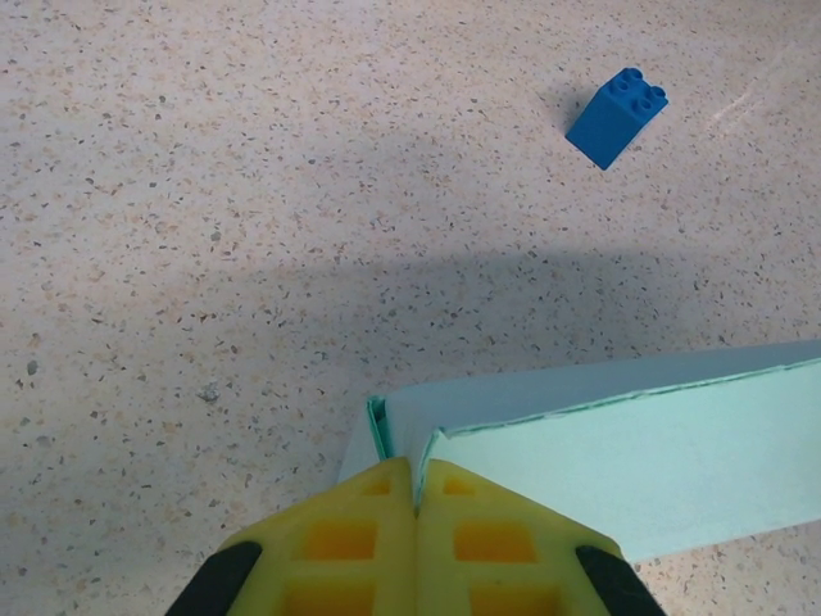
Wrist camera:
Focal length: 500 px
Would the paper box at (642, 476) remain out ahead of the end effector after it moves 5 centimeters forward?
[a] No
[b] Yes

[a]

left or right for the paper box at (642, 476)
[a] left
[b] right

[b]

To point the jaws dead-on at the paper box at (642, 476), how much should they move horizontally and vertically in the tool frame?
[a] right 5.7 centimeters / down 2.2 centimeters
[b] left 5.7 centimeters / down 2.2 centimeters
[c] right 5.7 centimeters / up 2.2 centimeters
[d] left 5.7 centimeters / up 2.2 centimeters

[a]

